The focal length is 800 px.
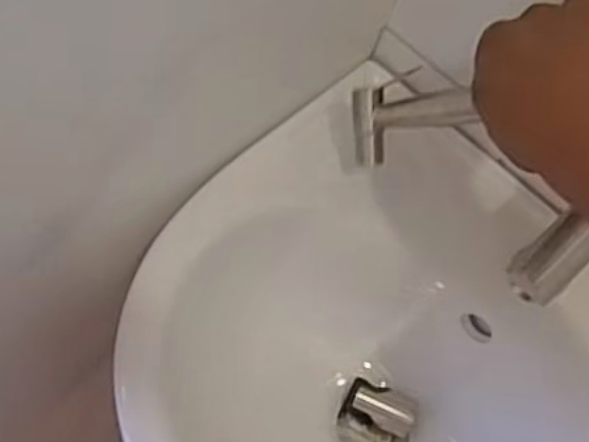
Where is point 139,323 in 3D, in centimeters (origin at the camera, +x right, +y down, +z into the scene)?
(-10.3, 6.8, 52.0)

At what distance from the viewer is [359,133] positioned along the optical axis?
1.884 feet

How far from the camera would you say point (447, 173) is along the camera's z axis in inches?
24.59

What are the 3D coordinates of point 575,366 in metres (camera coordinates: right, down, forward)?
(0.190, 0.100, 0.590)

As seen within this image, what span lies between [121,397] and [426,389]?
0.26 meters

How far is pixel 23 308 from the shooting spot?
1.800ft

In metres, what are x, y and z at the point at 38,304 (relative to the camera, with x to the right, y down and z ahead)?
(-0.185, 0.060, 0.559)

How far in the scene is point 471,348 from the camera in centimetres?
63.7

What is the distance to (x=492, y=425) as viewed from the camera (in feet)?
2.02

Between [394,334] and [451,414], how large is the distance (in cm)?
7.2

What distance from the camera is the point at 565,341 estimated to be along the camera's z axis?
1.960 feet

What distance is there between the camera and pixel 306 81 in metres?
0.63

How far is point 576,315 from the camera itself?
594 millimetres

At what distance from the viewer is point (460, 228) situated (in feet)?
2.08
